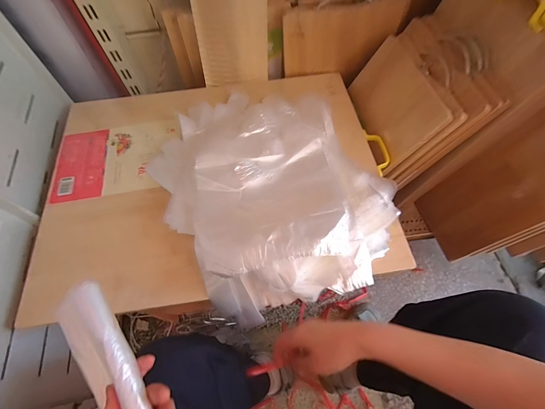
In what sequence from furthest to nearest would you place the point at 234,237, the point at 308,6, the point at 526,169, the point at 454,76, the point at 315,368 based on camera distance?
the point at 526,169
the point at 308,6
the point at 454,76
the point at 234,237
the point at 315,368

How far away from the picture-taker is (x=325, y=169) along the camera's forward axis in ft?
1.607

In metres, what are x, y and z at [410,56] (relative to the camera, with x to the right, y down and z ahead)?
(0.285, -0.305, 0.585)

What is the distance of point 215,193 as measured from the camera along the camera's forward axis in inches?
19.16

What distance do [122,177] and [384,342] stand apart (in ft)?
1.811

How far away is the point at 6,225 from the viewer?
1.629ft

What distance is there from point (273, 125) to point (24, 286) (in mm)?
522

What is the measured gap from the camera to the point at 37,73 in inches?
24.83

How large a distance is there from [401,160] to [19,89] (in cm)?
80.5

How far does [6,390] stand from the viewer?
17.75 inches

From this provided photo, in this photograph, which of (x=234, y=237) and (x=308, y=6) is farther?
(x=308, y=6)

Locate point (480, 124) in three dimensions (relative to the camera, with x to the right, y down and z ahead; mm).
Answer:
(376, -144, 512)

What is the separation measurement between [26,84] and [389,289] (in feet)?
3.393

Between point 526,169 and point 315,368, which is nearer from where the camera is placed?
point 315,368

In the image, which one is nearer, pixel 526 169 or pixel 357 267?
pixel 357 267

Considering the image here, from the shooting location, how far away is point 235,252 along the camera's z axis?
412 mm

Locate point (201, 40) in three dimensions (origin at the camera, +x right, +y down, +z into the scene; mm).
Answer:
(-155, -360, 623)

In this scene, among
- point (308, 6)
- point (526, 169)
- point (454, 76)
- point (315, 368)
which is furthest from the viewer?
point (526, 169)

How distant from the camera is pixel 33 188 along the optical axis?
57.6cm

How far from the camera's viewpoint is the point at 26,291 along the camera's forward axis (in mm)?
483

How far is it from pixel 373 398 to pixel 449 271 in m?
0.428

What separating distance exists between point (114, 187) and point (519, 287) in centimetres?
110.2

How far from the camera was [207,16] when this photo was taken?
1.922ft
